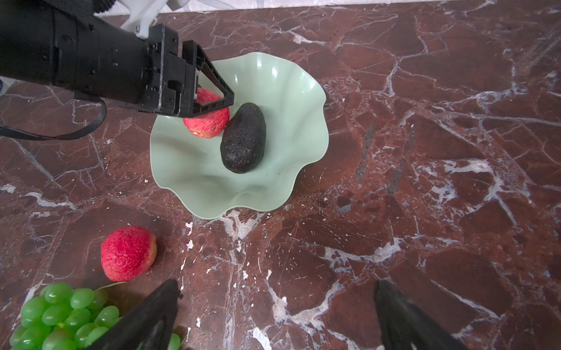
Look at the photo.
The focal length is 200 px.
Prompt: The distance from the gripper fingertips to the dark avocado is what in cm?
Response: ~17.2 cm

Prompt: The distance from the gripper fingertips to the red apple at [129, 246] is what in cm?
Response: ~19.9 cm

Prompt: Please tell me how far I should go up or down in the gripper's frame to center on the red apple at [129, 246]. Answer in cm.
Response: 7.4 cm down

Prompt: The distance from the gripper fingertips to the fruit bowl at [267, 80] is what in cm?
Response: ~27.0 cm

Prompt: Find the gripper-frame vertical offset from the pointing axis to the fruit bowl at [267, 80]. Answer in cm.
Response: 7.3 cm up

